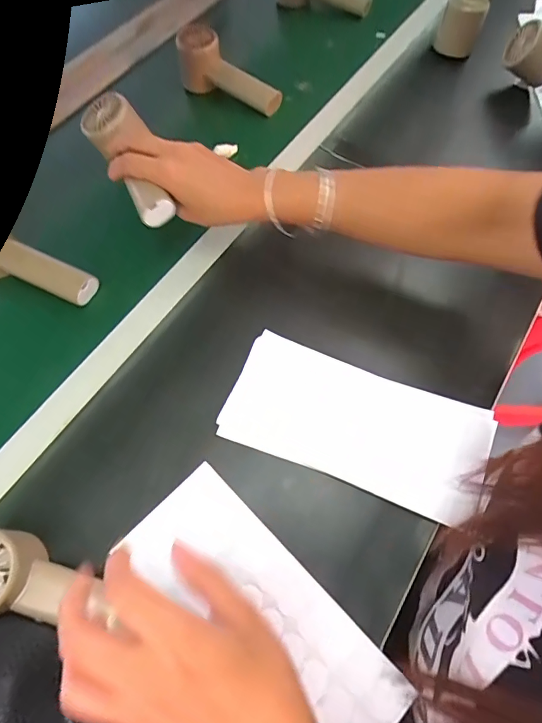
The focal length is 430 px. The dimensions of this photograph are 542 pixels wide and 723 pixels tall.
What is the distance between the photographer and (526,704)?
0.189 meters

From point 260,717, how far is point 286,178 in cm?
38.3

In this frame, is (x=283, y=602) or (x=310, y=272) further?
(x=310, y=272)

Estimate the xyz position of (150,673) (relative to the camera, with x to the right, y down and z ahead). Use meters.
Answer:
(-0.057, 0.147, 0.201)

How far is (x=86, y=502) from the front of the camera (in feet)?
1.150

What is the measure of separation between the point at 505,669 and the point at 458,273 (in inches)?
13.80

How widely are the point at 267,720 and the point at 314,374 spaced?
10.28 inches

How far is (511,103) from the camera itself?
0.547 m

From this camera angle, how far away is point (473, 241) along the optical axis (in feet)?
1.127

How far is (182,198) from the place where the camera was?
0.397 meters

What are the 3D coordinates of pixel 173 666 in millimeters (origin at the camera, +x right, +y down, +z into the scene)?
(-46, 142, 199)

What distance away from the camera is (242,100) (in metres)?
0.569

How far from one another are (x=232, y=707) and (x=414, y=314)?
0.378 meters

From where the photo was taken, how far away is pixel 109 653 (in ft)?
0.676

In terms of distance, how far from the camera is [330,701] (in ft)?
0.944

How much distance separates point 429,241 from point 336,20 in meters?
0.511

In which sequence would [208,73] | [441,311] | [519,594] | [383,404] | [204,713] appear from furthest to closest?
[208,73] > [441,311] > [383,404] > [519,594] > [204,713]

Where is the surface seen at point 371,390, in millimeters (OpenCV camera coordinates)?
(93, 27, 394)

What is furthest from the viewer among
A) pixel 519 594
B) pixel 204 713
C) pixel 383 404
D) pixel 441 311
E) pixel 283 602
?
pixel 441 311

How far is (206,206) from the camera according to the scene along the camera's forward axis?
1.299 feet

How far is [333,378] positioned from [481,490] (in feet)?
0.561

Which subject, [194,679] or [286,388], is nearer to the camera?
[194,679]
